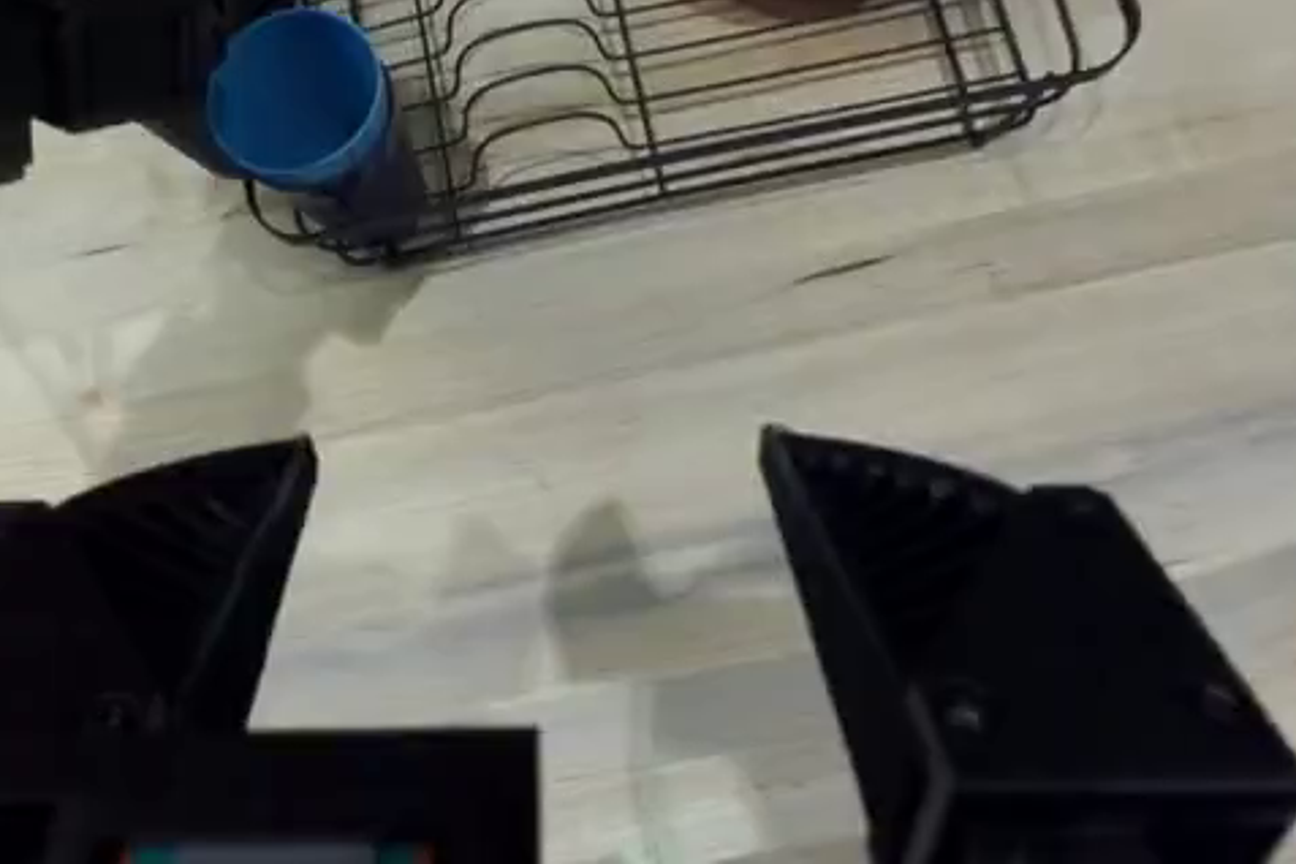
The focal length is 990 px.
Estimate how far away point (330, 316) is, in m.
0.539
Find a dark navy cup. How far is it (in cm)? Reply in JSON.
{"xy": [302, 101], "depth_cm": 46.5}
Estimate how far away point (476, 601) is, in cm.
49.5
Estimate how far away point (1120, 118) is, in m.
0.511
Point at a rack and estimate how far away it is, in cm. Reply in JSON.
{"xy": [623, 80], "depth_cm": 54.8}
